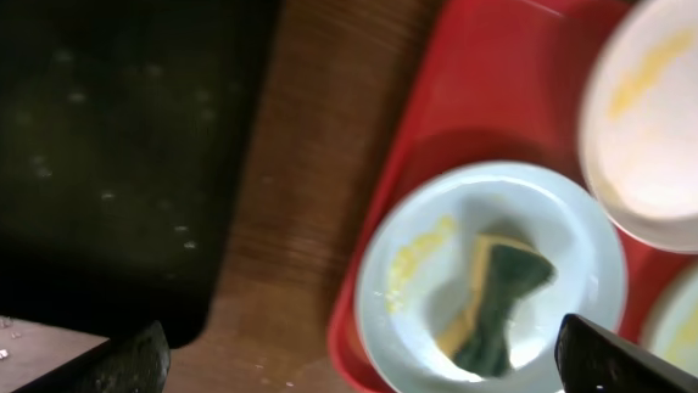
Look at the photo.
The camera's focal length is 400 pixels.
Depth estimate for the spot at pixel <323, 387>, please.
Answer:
29.4 cm
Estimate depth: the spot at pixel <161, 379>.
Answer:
9.5 cm
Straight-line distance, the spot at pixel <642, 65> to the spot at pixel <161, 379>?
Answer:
31.2 cm
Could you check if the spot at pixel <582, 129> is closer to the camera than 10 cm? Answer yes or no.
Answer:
No
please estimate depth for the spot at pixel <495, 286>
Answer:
25.7 cm
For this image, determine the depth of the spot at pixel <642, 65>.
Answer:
25.0 cm
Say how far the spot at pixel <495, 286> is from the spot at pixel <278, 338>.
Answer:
15.6 cm
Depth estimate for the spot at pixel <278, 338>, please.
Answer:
28.6 cm
